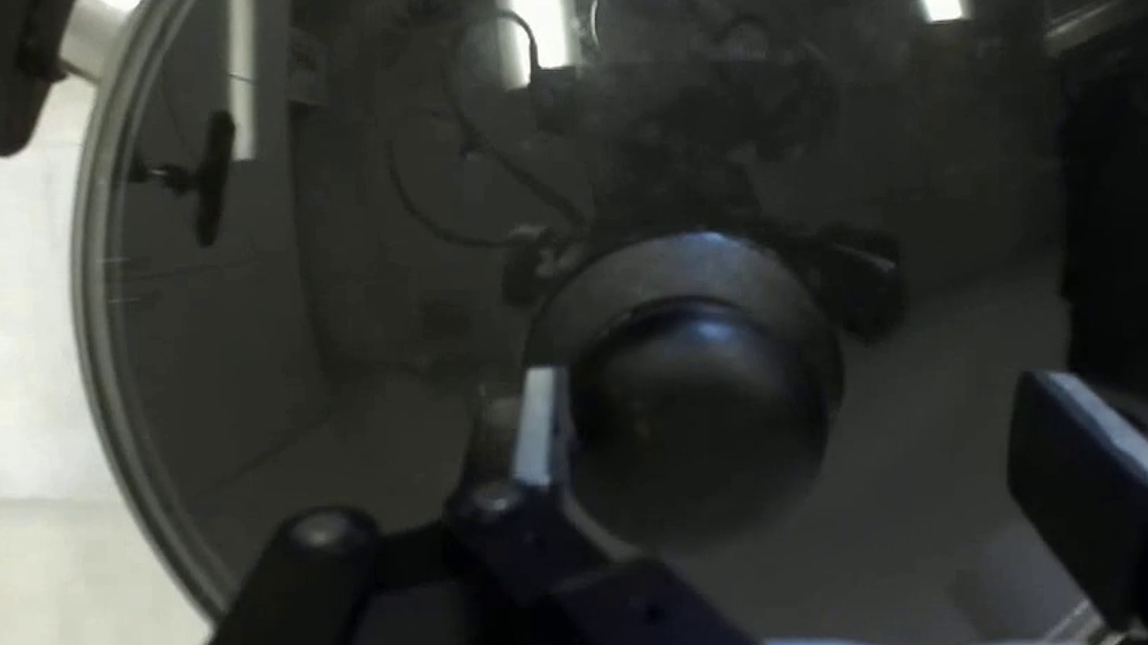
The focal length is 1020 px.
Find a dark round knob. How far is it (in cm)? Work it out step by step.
Position in the image: (700, 399)
Opposite edges: (698, 301), (702, 543)
Span in the image = sqrt((702 - 698)^2 + (543 - 301)^2) = 242 px
Actual span ≈ 4.1 cm
Distance = focal length * actual span / span in the image = 1020 * 4.1 / 242 = 17.3 cm
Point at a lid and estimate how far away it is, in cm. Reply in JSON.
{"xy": [829, 46], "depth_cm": 20.3}
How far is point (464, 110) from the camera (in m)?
0.207
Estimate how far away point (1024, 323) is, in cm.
22.0
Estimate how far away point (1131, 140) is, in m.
0.211
